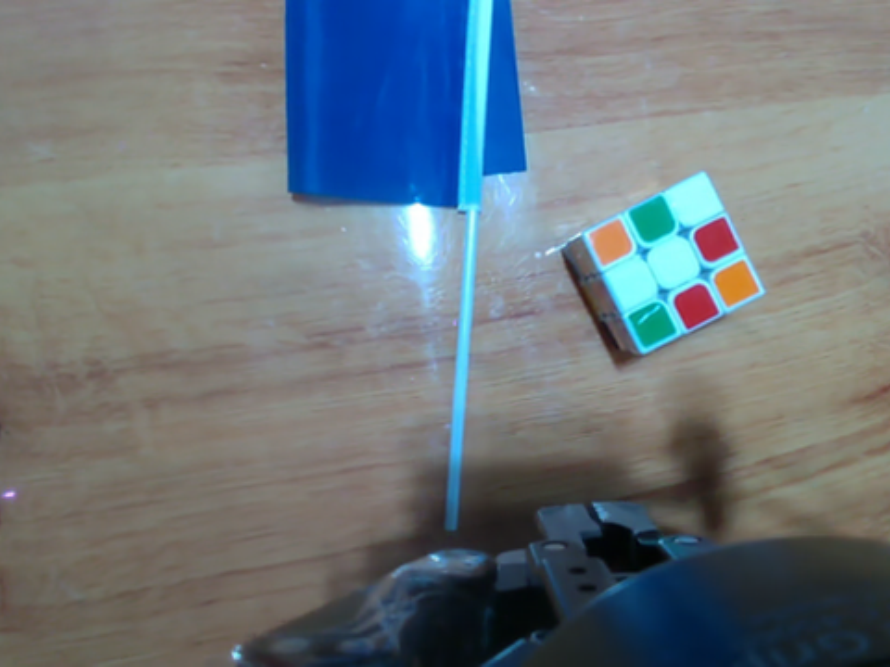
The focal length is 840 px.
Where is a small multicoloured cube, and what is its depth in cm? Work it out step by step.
Position in the image: (662, 265)
Opposite edges: (632, 206), (693, 329)
Apparent size = sqrt((693 - 632)^2 + (329 - 206)^2) = 137 px
Physical size ≈ 5.4 cm
Depth = focal length * physical size / apparent size = 840 * 5.4 / 137 = 33.1 cm
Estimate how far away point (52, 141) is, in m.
0.384
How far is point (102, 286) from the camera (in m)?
0.387
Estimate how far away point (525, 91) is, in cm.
38.7
